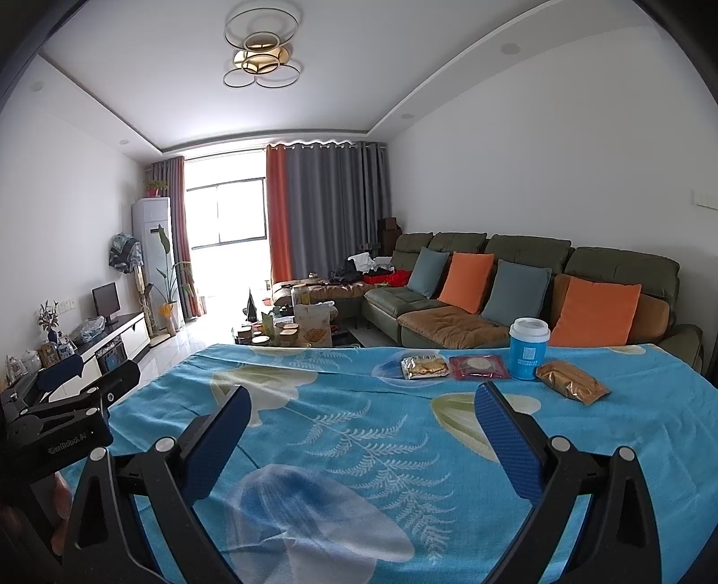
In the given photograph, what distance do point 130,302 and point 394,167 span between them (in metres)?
3.714

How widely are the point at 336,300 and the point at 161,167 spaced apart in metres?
3.067

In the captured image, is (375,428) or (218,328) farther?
(218,328)

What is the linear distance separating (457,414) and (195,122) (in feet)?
10.818

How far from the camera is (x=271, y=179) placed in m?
3.187

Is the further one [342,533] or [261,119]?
[261,119]

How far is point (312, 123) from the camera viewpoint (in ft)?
8.954

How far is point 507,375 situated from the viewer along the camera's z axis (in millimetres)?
334

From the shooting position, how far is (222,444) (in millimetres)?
77

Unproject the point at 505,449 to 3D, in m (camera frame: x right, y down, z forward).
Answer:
(0.049, 0.047, 0.076)

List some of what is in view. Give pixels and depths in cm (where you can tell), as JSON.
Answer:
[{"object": "green sofa", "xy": [529, 251], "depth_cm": 144.4}, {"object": "gold wrapper", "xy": [572, 387], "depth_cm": 26.0}, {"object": "blue flowered cloth", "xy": [359, 426], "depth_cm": 26.8}, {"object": "white lid", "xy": [529, 329], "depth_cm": 31.4}, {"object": "red packet", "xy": [479, 366], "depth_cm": 36.4}, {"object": "clear cracker packet", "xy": [424, 366]}]

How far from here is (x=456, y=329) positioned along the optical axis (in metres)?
1.384

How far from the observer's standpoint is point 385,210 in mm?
3734

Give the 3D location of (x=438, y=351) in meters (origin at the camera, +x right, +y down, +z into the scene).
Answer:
(0.121, 0.063, 0.423)

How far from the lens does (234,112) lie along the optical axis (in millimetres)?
2052

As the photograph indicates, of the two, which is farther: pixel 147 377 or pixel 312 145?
pixel 312 145

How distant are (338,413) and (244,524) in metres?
0.163

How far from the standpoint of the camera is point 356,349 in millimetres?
448
